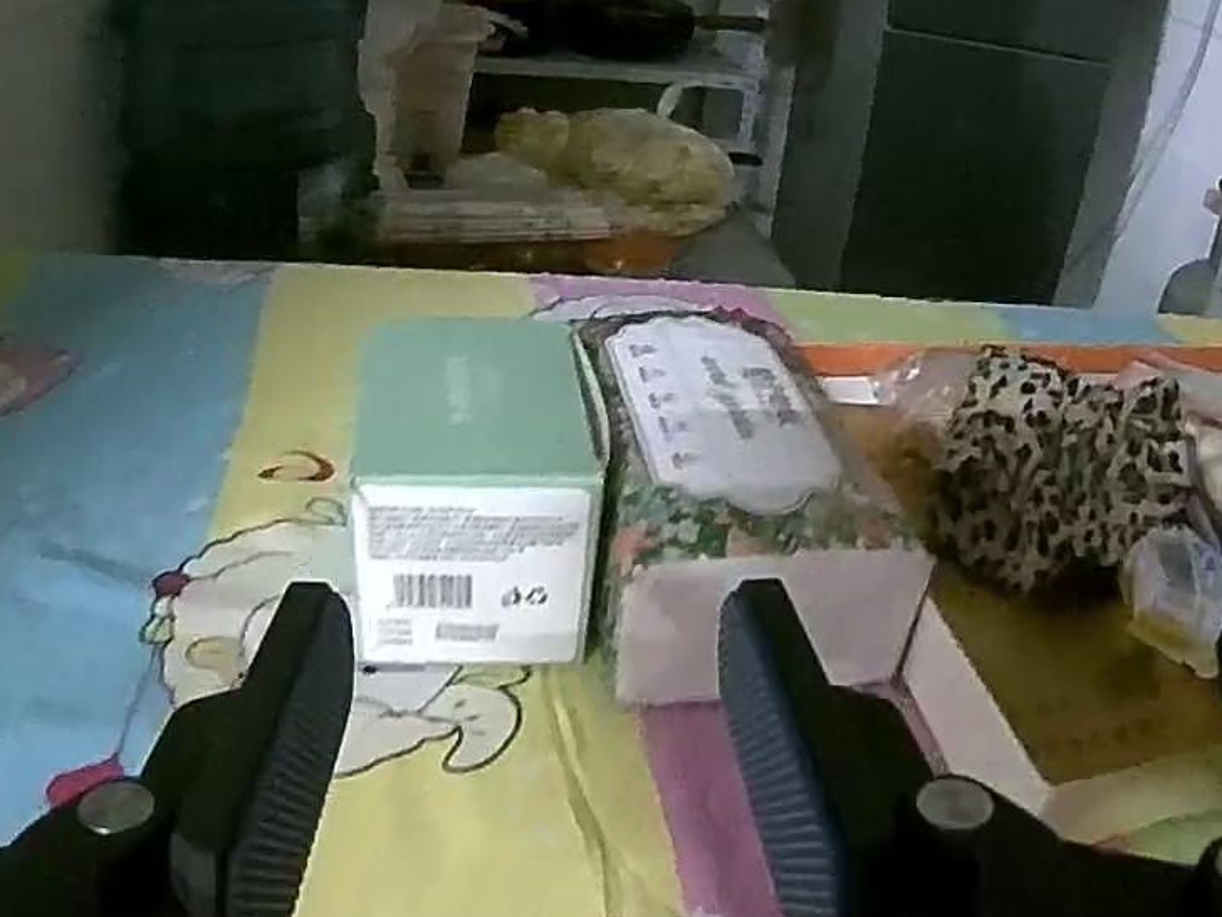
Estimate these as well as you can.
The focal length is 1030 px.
the mint-green box estimated length (meters)	0.103
the mint-green box span across (meters)	0.063
closer to camera (the leopard-print plush vs the mint-green box)	mint-green box
the mint-green box at [474, 459] to the leopard-print plush at [1053, 467] straight line (meters)	0.204
